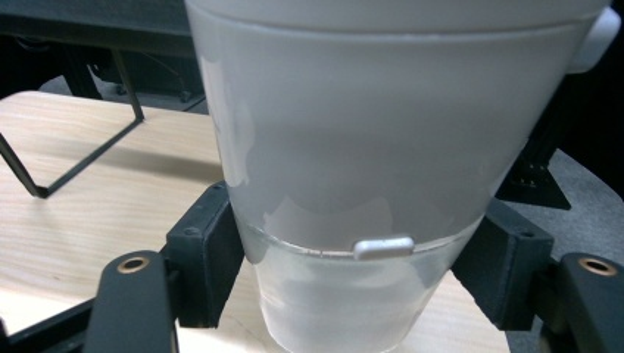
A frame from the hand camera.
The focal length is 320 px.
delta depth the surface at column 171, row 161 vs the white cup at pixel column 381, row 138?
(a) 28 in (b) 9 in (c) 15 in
(c)
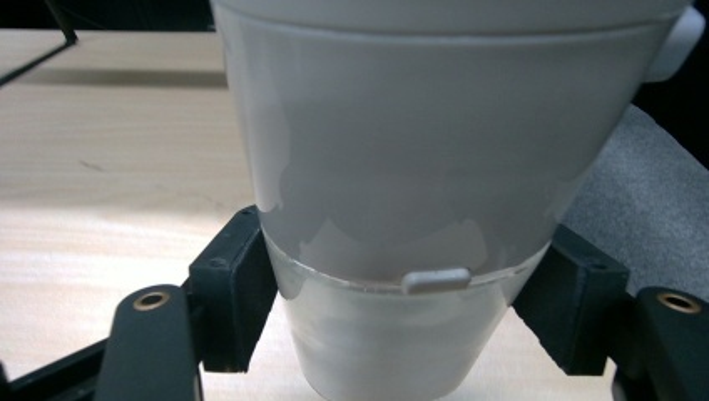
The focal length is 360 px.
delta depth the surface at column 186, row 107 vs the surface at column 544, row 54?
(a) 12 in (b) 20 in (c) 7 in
(a)
